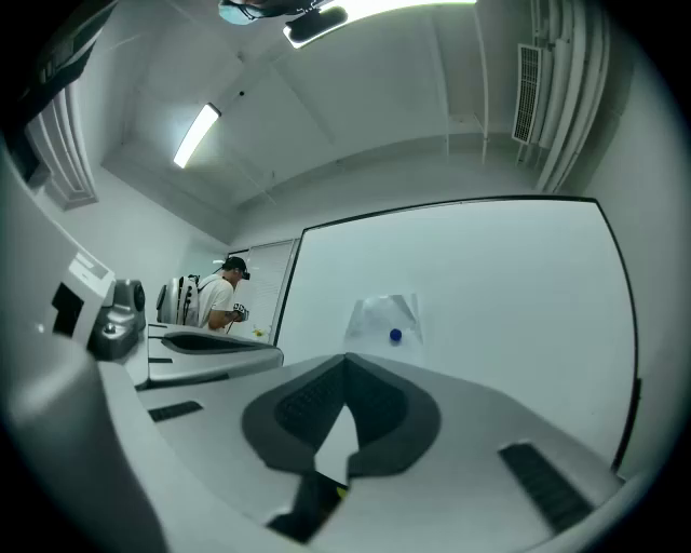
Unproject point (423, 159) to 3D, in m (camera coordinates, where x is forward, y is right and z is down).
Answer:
(1.545, 0.897, -1.333)

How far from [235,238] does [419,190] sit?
11.485ft

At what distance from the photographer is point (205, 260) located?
2699mm

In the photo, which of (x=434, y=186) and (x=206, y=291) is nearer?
(x=206, y=291)

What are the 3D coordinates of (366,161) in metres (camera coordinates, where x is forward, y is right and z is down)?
(1.898, 0.273, -1.502)

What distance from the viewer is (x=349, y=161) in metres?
1.918

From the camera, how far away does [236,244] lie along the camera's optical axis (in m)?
2.951

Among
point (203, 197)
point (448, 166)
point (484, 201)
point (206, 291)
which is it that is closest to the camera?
point (484, 201)

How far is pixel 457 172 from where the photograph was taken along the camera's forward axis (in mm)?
1314

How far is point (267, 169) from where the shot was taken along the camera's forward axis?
2.049 meters

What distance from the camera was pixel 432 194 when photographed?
1.373 metres

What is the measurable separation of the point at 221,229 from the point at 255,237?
1.077 metres

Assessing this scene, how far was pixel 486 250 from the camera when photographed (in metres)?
0.337

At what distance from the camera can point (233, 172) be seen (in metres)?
2.051

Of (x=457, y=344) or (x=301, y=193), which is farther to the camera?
(x=301, y=193)

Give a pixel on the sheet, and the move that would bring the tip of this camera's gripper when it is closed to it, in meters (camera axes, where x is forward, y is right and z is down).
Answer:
(387, 321), offset (0.294, 0.112, 0.066)

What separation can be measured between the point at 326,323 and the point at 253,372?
40.4 cm

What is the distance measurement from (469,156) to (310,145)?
1.849 metres
